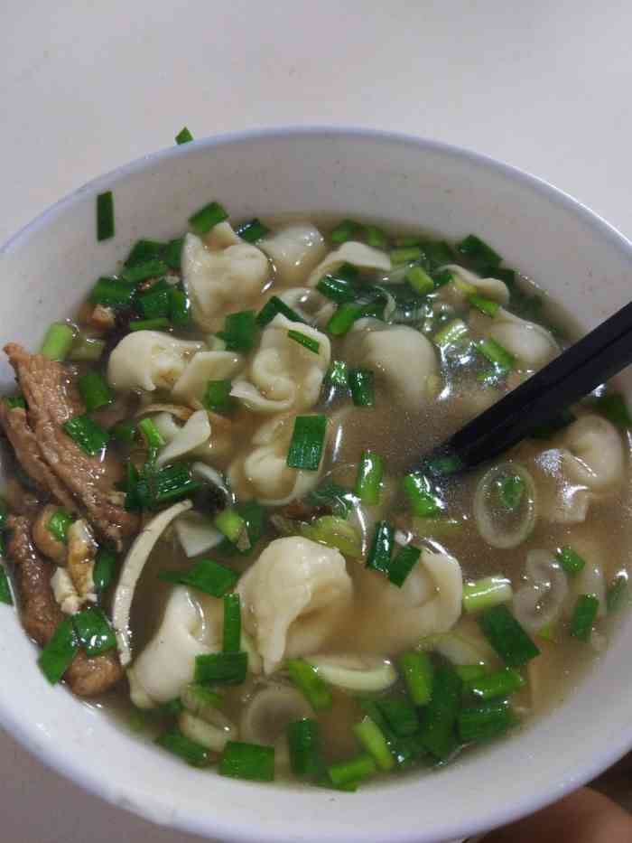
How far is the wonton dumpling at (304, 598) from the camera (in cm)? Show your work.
Opposite edges: (276, 539), (276, 669)
True size ≈ 3.3 cm
Apparent size = 669 − 539 = 130 px
Focal length ≈ 680 px
Depth = focal length × true size ÷ apparent size = 680 × 3.3 ÷ 130 = 17.3 cm
